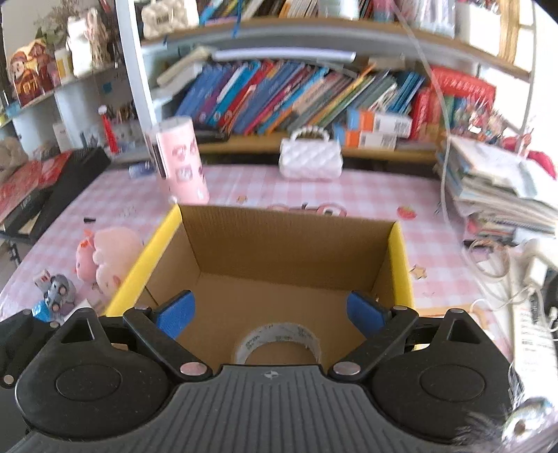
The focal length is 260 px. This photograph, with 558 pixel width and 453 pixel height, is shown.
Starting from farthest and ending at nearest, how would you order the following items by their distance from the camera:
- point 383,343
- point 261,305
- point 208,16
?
point 208,16 > point 261,305 > point 383,343

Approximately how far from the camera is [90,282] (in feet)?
1.096

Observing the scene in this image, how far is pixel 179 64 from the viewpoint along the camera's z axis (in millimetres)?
491

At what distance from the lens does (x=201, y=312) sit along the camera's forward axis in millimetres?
307

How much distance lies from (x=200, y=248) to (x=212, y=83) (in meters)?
0.443

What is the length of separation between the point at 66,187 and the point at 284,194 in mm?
573

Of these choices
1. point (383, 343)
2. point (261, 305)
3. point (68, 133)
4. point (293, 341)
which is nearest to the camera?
point (383, 343)

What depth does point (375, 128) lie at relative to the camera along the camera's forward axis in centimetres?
49.9

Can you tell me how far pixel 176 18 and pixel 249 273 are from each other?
516mm

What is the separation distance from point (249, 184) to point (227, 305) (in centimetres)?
27.9

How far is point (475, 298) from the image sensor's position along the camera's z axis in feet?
0.900

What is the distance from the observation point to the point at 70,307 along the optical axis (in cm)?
30.0

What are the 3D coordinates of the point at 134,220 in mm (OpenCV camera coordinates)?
(-259, -21, 458)

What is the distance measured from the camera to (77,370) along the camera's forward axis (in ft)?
0.148

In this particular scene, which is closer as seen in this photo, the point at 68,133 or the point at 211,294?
the point at 211,294

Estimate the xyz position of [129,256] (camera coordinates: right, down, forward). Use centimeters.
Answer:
(-18.6, 3.4, 31.3)

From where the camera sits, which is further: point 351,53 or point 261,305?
point 351,53

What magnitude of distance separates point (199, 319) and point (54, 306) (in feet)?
0.743

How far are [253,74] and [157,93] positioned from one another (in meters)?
0.234

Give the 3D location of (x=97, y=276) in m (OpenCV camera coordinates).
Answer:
(-0.233, 0.062, 0.296)

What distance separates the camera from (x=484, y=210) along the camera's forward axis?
34.0 centimetres

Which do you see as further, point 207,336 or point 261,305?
point 261,305

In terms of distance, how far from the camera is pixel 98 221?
471 millimetres
